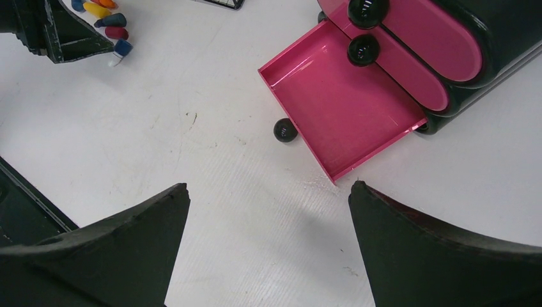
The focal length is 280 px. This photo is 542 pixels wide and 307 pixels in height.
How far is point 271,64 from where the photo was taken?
0.352m

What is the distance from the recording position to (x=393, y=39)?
23.4cm

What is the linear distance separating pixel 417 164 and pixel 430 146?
0.027 metres

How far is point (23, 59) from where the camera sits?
1.776 ft

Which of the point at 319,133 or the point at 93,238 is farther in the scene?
the point at 319,133

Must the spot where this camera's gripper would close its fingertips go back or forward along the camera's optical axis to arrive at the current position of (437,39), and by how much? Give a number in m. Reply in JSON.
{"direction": "forward", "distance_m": 0.038}

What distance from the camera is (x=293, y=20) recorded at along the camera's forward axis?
15.86 inches

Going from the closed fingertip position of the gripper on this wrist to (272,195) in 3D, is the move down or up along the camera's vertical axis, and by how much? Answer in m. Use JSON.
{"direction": "down", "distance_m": 0.033}

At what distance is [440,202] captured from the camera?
0.306m

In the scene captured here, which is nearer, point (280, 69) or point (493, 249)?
point (493, 249)

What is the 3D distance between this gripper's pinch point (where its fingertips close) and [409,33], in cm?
16.4

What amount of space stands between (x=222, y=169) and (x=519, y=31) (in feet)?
1.053

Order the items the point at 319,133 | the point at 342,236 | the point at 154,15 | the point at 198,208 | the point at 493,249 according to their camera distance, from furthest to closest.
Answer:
the point at 154,15 > the point at 198,208 > the point at 319,133 > the point at 342,236 > the point at 493,249

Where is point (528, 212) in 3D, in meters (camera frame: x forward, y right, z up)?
(0.284, 0.267, -0.059)

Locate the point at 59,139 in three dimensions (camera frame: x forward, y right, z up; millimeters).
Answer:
(471, -365, 28)

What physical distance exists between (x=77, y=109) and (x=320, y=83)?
417mm

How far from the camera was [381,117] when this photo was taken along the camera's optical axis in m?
0.332

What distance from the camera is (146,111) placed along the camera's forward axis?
1.429 feet

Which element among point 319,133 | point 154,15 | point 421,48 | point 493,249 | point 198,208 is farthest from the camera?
point 154,15

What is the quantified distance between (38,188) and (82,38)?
0.271 metres

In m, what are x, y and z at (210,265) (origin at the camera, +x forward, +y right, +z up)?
(0.357, -0.079, -0.143)

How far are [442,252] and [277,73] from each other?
33.2 centimetres

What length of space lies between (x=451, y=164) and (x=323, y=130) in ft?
0.496

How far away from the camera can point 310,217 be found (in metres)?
0.339

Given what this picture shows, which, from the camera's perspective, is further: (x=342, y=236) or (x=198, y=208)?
(x=198, y=208)

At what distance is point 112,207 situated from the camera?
0.415 m

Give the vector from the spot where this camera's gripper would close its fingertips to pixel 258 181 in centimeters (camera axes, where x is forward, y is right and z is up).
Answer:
(21.6, -1.6, -1.6)
